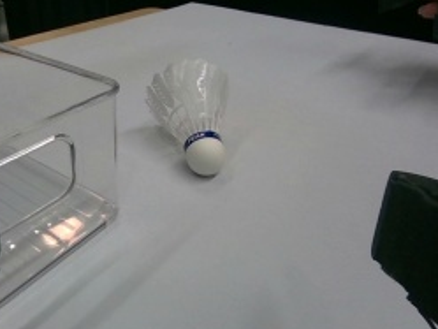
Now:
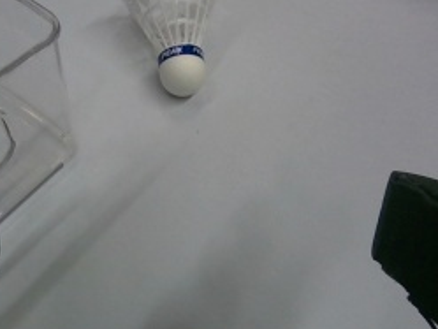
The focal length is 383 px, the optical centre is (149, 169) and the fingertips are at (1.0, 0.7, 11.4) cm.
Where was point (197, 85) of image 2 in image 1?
[219, 165]
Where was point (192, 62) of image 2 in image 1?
[214, 144]
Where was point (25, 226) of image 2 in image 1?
[73, 272]
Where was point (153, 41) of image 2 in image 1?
[179, 136]
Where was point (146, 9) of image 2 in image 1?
[172, 110]
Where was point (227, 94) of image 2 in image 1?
[246, 174]
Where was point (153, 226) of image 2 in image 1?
[195, 272]
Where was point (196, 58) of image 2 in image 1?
[217, 142]
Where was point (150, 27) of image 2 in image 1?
[176, 123]
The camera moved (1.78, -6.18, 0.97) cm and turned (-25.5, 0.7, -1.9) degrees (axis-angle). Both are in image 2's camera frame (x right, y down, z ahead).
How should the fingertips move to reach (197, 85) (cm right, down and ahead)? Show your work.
Match in image 1: (219, 165)
Lens distortion: small
Without the rotation = (219, 165) rotated by (25.5, -0.7, 1.9) degrees = (225, -16)
Parallax in y = -16 - 85 = -101 px
Pixels from centre = -16 - 169 = -185 px
Depth = (focal length * move down - pixels from centre * move ahead) / parallax = (383 * (-6.18) - (-185) * 0.97) / (-101) = (-2366.94 - (-179.45)) / (-101) = -2187.49 / (-101) = 21.7 cm
Right of the camera = (x - centre x) * depth / focal length = (197 - 149) * 21.7 / 383 = 2.7 cm
Down from the camera = (y - centre y) * depth / focal length = (85 - 169) * 21.7 / 383 = -4.8 cm
From the fingertips = (right, down, depth) - fingertips = (2.7, -4.8, 21.7) - (1.0, 0.7, 11.4) = (1.7, -5.5, 10.3) cm
Between the fingers? no
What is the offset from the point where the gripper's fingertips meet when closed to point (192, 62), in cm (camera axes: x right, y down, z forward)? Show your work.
Match in image 1: (214, 144)
Lens distortion: small
Without the rotation = (214, 144) rotated by (25.5, -0.7, 1.9) degrees = (222, -42)
Parallax in y = -42 - 62 = -104 px
Pixels from centre = -42 - 169 = -211 px
Depth = (focal length * move down - pixels from centre * move ahead) / parallax = (383 * (-6.18) - (-211) * 0.97) / (-104) = (-2366.94 - (-204.67)) / (-104) = -2162.27 / (-104) = 20.8 cm
Right of the camera = (x - centre x) * depth / focal length = (192 - 149) * 20.8 / 383 = 2.3 cm
Down from the camera = (y - centre y) * depth / focal length = (62 - 169) * 20.8 / 383 = -5.8 cm
From the fingertips = (right, down, depth) - fingertips = (2.3, -5.8, 20.8) - (1.0, 0.7, 11.4) = (1.3, -6.5, 9.4) cm
Between the fingers? no
